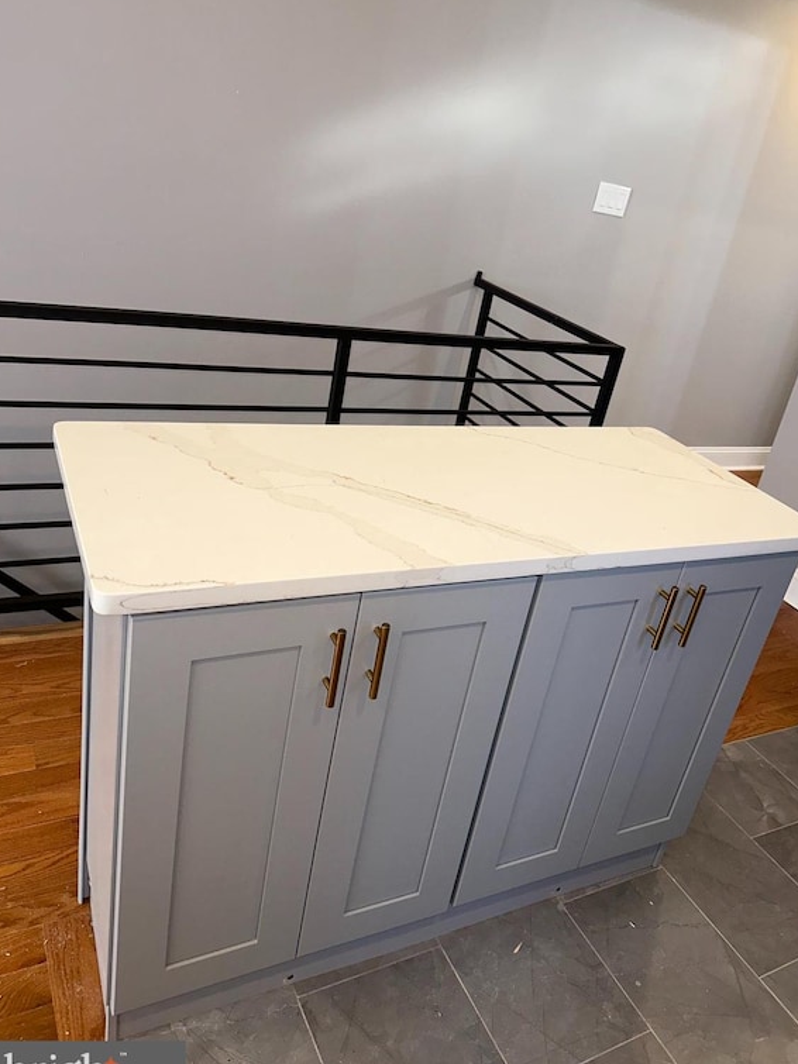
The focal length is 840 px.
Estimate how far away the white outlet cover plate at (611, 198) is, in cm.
366.2
